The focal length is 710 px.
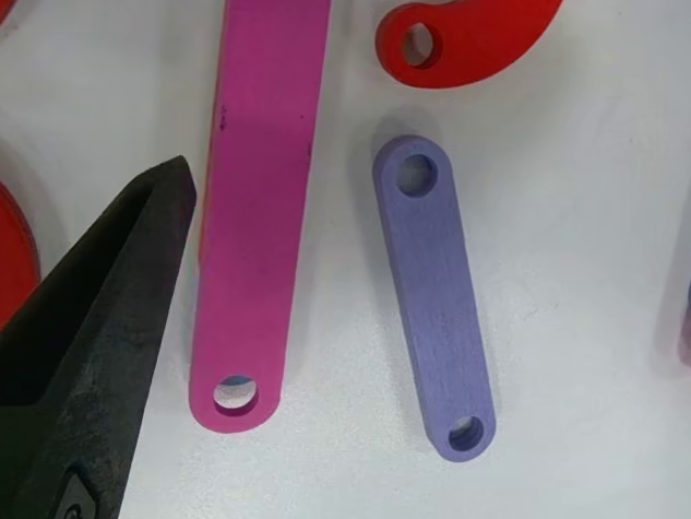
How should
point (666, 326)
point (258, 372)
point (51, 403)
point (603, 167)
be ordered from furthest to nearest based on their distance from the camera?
point (666, 326)
point (603, 167)
point (258, 372)
point (51, 403)

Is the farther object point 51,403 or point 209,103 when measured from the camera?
point 209,103

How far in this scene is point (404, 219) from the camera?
0.162m

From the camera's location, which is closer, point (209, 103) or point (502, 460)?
point (209, 103)

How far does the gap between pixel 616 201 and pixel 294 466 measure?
0.357 ft

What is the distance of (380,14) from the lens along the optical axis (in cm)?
15.3

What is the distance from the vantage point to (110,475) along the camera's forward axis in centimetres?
9.1

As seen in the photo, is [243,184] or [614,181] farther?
[614,181]

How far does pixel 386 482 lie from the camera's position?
0.191m

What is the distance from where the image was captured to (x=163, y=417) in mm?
168

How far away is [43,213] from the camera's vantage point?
147 mm

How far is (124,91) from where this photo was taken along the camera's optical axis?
0.472 ft

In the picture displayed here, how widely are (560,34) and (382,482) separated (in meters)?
0.124

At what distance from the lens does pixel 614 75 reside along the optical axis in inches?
6.82

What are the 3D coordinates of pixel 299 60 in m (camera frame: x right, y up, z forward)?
(-0.009, 0.041, 0.143)

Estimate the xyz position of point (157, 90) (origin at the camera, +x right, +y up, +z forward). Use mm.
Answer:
(-38, 35, 145)

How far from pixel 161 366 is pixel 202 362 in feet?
0.043

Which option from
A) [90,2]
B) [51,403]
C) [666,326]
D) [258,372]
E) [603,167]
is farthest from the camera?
[666,326]

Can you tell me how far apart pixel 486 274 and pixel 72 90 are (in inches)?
4.12

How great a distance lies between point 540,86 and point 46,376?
130 mm

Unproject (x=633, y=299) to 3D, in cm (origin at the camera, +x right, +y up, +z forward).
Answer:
(8.3, -1.2, 19.7)

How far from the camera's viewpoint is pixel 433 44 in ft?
0.512
